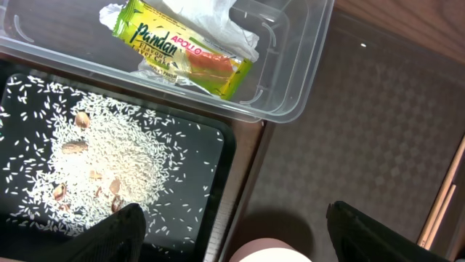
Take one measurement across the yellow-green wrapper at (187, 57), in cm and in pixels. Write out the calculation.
Real size ≈ 13.3 cm
Edges: (118, 19), (238, 86)
Apparent size = √((238 − 118)² + (86 − 19)²) = 137 px
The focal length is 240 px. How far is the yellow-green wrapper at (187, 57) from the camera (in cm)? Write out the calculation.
Distance from the camera = focal length × real size ÷ apparent size = 240 × 13.3 ÷ 137 = 23.3 cm
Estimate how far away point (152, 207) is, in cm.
28.2
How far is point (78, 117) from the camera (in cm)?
26.8
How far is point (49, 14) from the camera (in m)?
0.260
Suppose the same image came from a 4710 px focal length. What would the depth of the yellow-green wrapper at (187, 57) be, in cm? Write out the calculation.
Distance from the camera = focal length × real size ÷ apparent size = 4710 × 13.3 ÷ 137 = 457.2 cm
